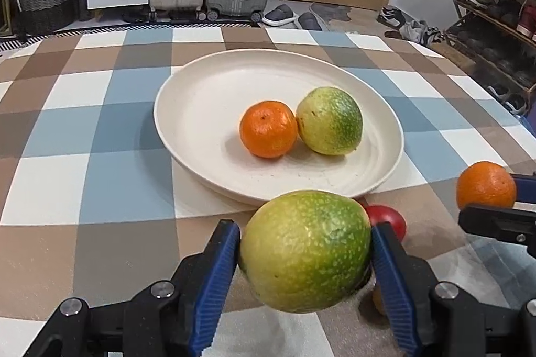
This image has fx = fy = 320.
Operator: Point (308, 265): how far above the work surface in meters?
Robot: Approx. 0.074 meters
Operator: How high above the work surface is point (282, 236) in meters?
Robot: Approx. 0.077 meters
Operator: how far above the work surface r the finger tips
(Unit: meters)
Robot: Approx. 0.057 meters
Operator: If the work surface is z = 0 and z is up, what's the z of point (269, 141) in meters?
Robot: Approx. 0.025 meters
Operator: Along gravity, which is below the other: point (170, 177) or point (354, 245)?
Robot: Point (170, 177)
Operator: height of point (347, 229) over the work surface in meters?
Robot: Approx. 0.078 meters
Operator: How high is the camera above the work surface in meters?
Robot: Approx. 0.165 meters
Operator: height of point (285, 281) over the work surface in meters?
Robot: Approx. 0.068 meters
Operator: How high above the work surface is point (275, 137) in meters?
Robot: Approx. 0.027 meters
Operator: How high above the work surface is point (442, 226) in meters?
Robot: Approx. 0.000 meters
